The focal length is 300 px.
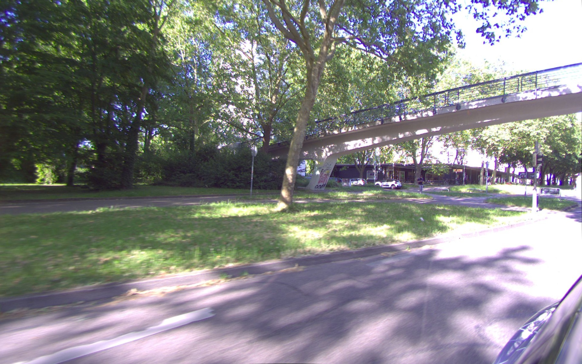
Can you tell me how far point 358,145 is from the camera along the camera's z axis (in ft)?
74.4

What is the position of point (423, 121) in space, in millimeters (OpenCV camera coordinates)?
(8759, -3509, 19308)

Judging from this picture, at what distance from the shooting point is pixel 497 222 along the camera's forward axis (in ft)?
31.8

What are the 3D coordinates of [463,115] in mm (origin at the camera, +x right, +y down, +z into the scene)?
(10385, -3552, 17675)

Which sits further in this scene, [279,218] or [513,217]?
[513,217]

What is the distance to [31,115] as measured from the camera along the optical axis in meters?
12.2

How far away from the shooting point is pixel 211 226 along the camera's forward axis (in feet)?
24.8

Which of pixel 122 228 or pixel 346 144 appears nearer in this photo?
pixel 122 228

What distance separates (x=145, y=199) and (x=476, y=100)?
17.6m

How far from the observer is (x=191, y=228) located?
7.35 meters

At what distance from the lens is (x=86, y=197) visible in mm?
13242

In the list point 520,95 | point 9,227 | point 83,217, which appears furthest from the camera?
point 520,95

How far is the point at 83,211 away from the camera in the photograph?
9242 millimetres

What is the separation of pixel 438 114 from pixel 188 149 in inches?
821

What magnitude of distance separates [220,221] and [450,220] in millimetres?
7291

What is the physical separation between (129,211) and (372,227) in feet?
23.2

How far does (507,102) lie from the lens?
1601 centimetres

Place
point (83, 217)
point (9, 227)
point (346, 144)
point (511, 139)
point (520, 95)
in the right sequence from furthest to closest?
point (511, 139) > point (346, 144) > point (520, 95) > point (83, 217) > point (9, 227)

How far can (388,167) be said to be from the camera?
195ft

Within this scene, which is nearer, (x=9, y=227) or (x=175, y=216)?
(x=9, y=227)

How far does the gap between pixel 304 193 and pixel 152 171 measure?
15583 mm

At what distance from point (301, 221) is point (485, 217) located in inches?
255

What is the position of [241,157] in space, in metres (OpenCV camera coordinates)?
(-3.45, -1.51, 22.83)
